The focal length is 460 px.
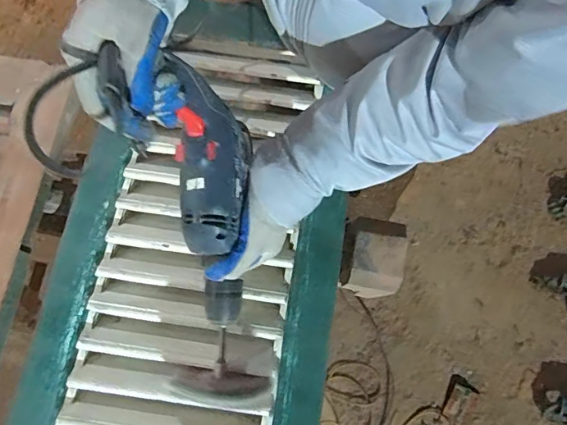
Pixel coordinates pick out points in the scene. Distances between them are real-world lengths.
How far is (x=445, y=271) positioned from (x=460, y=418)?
0.38m

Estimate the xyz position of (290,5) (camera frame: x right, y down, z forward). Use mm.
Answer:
(7, -199, 443)

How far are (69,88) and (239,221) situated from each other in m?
0.33

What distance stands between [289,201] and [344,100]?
112mm

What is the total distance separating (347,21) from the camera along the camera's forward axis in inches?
16.08

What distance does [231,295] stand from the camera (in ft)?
1.61

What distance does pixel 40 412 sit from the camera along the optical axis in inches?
20.37

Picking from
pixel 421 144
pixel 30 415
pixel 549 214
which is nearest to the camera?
pixel 421 144

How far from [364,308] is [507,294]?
39.7 cm

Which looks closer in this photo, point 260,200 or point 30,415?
point 260,200

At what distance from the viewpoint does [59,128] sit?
1.983 feet

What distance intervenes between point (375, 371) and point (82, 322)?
2.767 ft

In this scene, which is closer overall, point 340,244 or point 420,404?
point 340,244

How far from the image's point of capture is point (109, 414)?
0.51 meters

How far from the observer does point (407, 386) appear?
46.71 inches

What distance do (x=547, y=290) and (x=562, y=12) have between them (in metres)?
1.20

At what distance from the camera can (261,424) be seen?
19.76 inches

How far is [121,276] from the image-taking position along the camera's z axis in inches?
21.25

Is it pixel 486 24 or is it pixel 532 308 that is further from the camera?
pixel 532 308

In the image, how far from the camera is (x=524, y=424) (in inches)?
45.21

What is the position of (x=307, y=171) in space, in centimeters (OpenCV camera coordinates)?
(2.3, -3.9, 42.9)

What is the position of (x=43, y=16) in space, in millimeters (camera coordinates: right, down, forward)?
(-776, -636, 1533)

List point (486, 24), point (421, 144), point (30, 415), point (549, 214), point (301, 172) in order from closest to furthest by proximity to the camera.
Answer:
1. point (486, 24)
2. point (421, 144)
3. point (301, 172)
4. point (30, 415)
5. point (549, 214)
